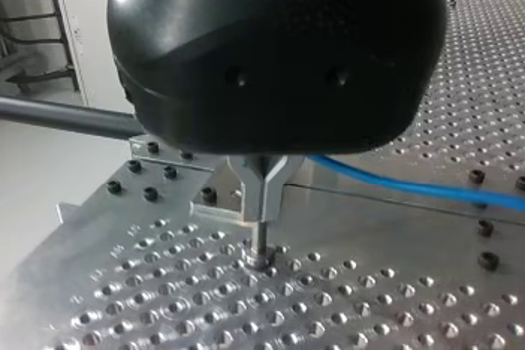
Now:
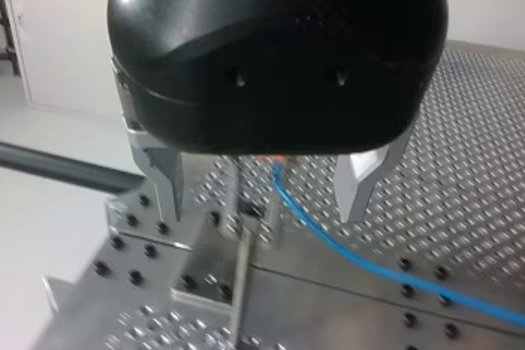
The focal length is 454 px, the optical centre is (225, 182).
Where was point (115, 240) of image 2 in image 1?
[133, 162]
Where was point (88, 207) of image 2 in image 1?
hidden
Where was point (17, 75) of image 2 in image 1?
[77, 90]
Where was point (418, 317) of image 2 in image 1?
[490, 228]
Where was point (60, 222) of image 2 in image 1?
hidden
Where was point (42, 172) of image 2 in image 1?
[71, 124]
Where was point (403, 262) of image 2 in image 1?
[469, 176]
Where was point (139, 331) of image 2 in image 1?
[150, 241]
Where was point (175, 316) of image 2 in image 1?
[192, 228]
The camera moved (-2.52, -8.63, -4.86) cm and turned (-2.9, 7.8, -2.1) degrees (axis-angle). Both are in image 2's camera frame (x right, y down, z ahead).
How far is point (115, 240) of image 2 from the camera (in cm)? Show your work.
Match in image 1: (133, 162)
Lens distortion: small
Without the rotation = (133, 162) rotated by (2.9, -7.8, 2.1) degrees = (67, 133)
Disparity in y = 133 - 240 = -107 px
Pixels from centre = 133 - 182 = -49 px
Depth = (focal length * move down - pixels from centre * move ahead) / disparity = (454 * (-8.63) - (-49) * (-4.86)) / (-107) = (-3918.02 - 238.14) / (-107) = -4156.16 / (-107) = 38.8 cm
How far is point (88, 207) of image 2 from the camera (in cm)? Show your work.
Match in image 1: hidden, so can't triangulate
Estimated depth: about 151.6 cm
